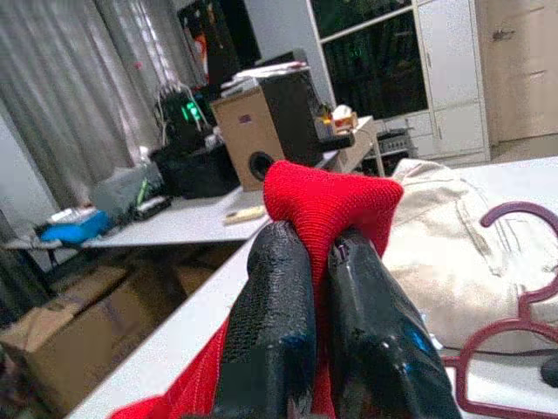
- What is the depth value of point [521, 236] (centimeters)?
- 50.8 cm.
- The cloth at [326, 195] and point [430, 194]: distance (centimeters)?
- 56.7 cm.
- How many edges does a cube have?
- Twelve edges
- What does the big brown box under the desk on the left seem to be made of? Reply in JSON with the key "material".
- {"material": "cardboard"}
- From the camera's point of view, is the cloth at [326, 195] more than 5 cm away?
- Yes.
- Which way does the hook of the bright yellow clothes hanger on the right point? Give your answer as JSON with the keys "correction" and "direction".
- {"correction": "The hanger is not bright yellow; it is a dark reddish or maroon colour.", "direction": "its hook curves over with the open end towards the left"}
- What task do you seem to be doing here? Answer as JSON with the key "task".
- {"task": "handling a piece of red fabric with the gripper, perhaps to fold, move or hang it"}
